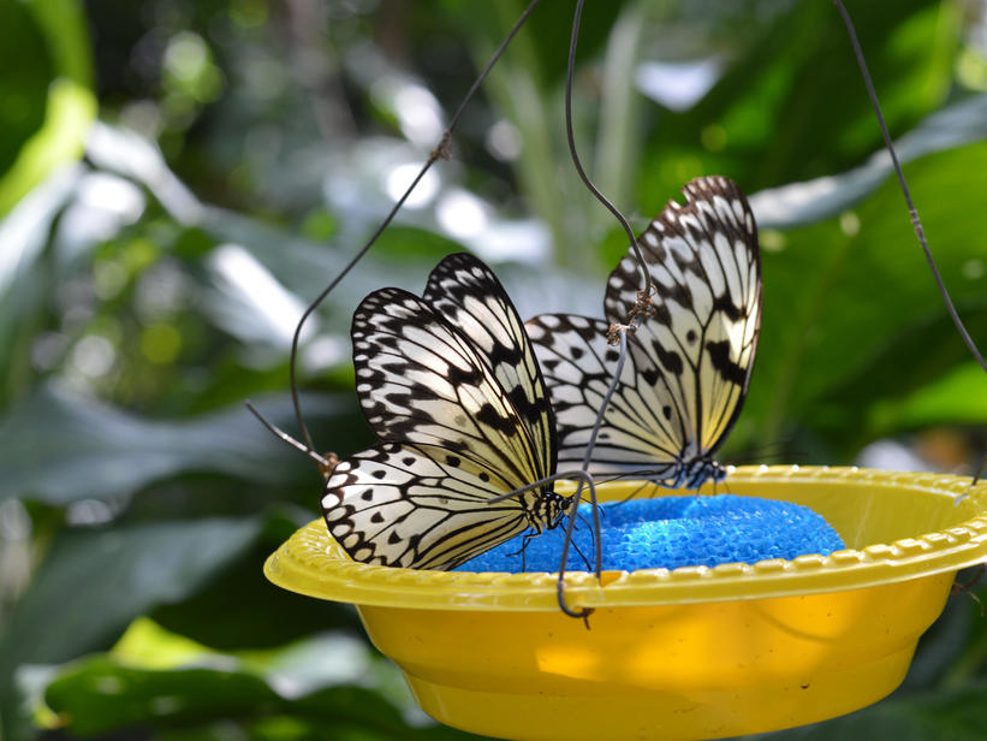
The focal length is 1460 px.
The butterfly at (x=664, y=345) lies at roughly three hundred seventy-six millimetres from the camera.
From where the picture was taken, the scalloped bowl rim is about two hundred eighty millimetres away.
The Euclidean distance from the black and white butterfly at (x=445, y=426) to the wet blue sponge at (x=675, y=535) measures fifty-nine millimetres.
